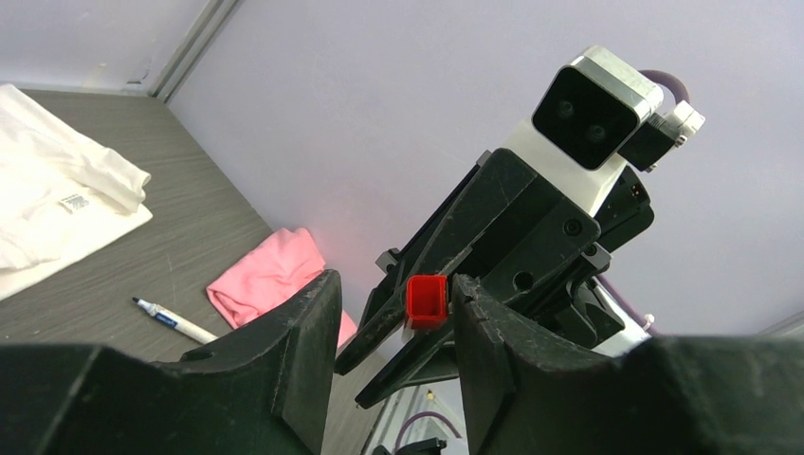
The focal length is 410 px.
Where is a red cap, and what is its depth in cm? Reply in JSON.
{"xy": [426, 296], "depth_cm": 12.6}
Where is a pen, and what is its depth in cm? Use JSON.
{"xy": [166, 317], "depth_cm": 49.5}
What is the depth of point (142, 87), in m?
0.759
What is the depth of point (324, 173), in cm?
76.9
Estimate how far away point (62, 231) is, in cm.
45.8
